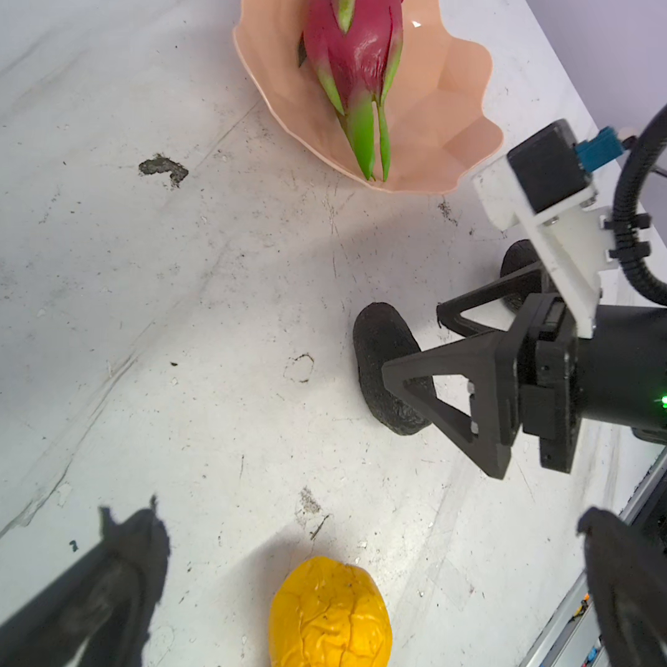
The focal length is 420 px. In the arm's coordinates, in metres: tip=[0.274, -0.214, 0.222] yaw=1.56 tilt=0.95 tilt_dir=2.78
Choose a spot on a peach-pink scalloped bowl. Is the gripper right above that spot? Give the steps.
Peach-pink scalloped bowl: at (444, 136)
Going straight down, the gripper lands at: (238, 502)
Offset right in the image: about 0.147 m
Offset up in the image: about 0.301 m
Image right, in the arm's axes = (cos(yaw), sin(yaw)) = (cos(1.56), sin(1.56)) = (0.011, 1.000)
Image up, in the arm's axes = (-sin(yaw), cos(yaw)) = (-1.000, 0.011)
Move = offset right * image right + offset up * image up = 0.147 * (0.011, 1.000) + 0.301 * (-1.000, 0.011) = (-0.299, 0.150) m
Target = tip + move = (0.274, -0.214) + (-0.299, 0.150) = (-0.025, -0.064) m
Length of the move = sqrt((-0.299)^2 + 0.150^2) = 0.335 m
Lined up (within 0.02 m)? 0.335 >= 0.02, so no
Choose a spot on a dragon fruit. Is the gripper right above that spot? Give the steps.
Dragon fruit: at (353, 19)
Going straight down, the gripper lands at: (238, 502)
Offset right in the image: about 0.028 m
Offset up in the image: about 0.313 m
Image right, in the arm's axes = (cos(yaw), sin(yaw)) = (cos(1.56), sin(1.56)) = (0.011, 1.000)
Image up, in the arm's axes = (-sin(yaw), cos(yaw)) = (-1.000, 0.011)
Move = offset right * image right + offset up * image up = 0.028 * (0.011, 1.000) + 0.313 * (-1.000, 0.011) = (-0.313, 0.031) m
Target = tip + move = (0.274, -0.214) + (-0.313, 0.031) = (-0.039, -0.183) m
Length of the move = sqrt((-0.313)^2 + 0.031^2) = 0.315 m
Lined up (within 0.02 m)? 0.315 >= 0.02, so no
